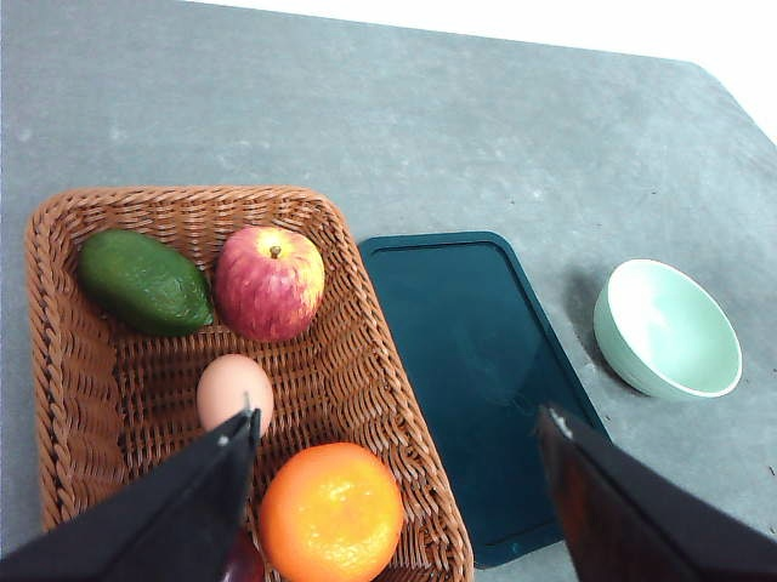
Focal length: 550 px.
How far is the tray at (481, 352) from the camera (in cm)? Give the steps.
Physical size: about 27.0 cm
Edges: (443, 234), (555, 540)
Apparent size = sqrt((555 - 443)^2 + (540 - 234)^2) = 326 px
Distance from the camera = focal length * physical size / apparent size = 550 * 27.0 / 326 = 45.6 cm
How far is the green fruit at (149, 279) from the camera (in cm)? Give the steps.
Physical size: about 5.3 cm
Edges: (126, 323), (167, 246)
Apparent size = sqrt((167 - 126)^2 + (323 - 246)^2) = 87 px
Distance from the camera = focal length * physical size / apparent size = 550 * 5.3 / 87 = 33.5 cm
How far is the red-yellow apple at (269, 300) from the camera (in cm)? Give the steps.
Physical size: about 7.4 cm
Edges: (269, 227), (269, 340)
Apparent size = 340 - 227 = 113 px
Distance from the camera = focal length * physical size / apparent size = 550 * 7.4 / 113 = 36.0 cm
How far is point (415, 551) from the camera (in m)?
0.315
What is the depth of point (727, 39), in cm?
96.5
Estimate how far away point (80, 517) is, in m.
0.081
